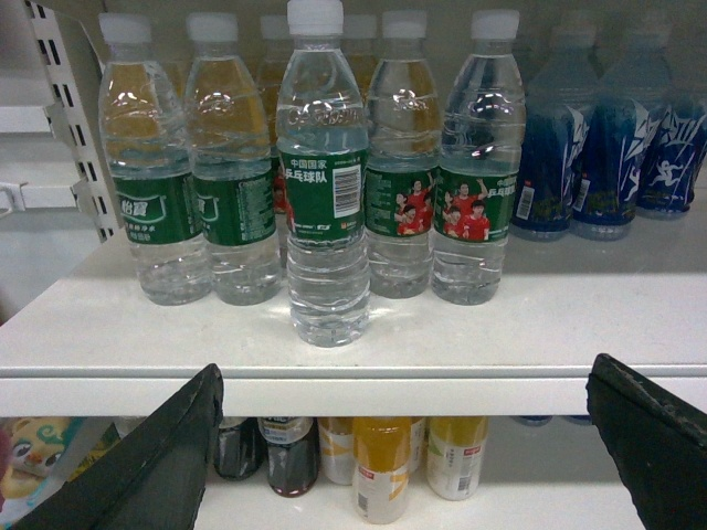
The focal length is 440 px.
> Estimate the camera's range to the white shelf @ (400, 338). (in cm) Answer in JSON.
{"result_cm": 34.6}
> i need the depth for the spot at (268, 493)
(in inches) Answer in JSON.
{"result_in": 21.4}
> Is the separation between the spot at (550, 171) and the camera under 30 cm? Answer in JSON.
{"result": false}
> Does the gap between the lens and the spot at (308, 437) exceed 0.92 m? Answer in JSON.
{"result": false}
